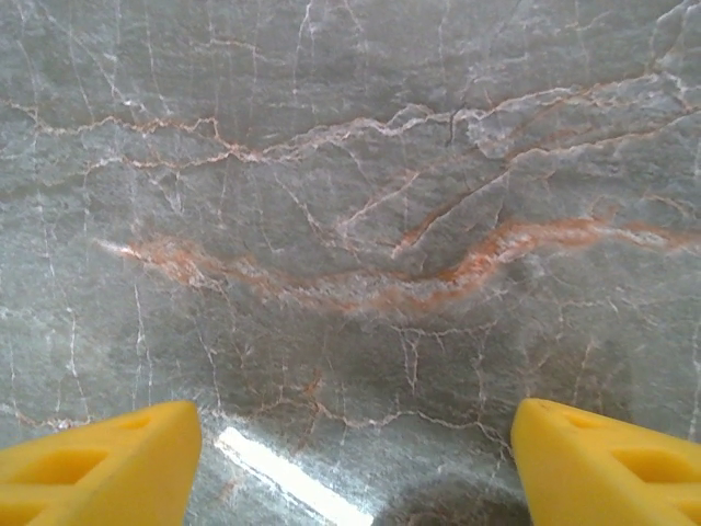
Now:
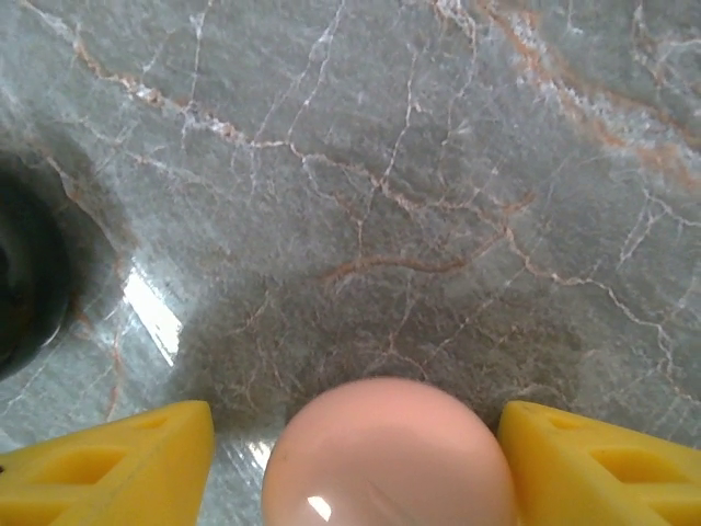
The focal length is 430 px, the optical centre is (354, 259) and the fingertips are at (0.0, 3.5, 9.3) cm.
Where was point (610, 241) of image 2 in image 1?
[393, 376]
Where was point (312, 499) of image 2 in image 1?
out of view
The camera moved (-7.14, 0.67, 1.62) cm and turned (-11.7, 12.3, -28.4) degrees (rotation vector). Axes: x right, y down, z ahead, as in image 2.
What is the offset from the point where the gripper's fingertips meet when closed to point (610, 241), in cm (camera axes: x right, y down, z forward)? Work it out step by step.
Match in image 1: (393, 376)
Lens distortion: small
Without the rotation = (393, 376) rotated by (11.7, -12.3, 28.4) degrees = (266, 272)
Parallax in x = 266 − 610 = -344 px
Pixels from centre = 266 − 354 = -88 px
Depth = (focal length × move right − pixels from centre × move ahead) ÷ parallax = (430 × (-7.14) − (-88) × 1.62) ÷ (-344) = (-3070.2 − (-142.56)) ÷ (-344) = -2927.64 ÷ (-344) = 8.5 cm
Right of the camera = (x − centre x) × depth ÷ focal length = (610 − 354) × 8.5 ÷ 430 = 5.1 cm
Down from the camera = (y − centre y) × depth ÷ focal length = (241 − 259) × 8.5 ÷ 430 = -0.4 cm
From the fingertips = (right, down, depth) − fingertips = (5.1, -0.4, 8.5) − (0.0, 3.5, 9.3) = (5.1, -3.9, -0.8) cm
Between the fingers? no
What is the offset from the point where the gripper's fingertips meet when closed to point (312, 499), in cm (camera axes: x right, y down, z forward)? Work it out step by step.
Match in image 1: out of view, so can't triangulate
Estimated depth ≈ 7.7 cm
Right of the camera = (x − centre x) × depth ÷ focal length = (312 − 354) × 7.7 ÷ 430 = -0.8 cm
Down from the camera = (y − centre y) × depth ÷ focal length = (499 − 259) × 7.7 ÷ 430 = 4.3 cm
From the fingertips = (right, down, depth) − fingertips = (-0.8, 4.3, 7.7) − (0.0, 3.5, 9.3) = (-0.8, 0.8, -1.6) cm
Between the fingers? yes
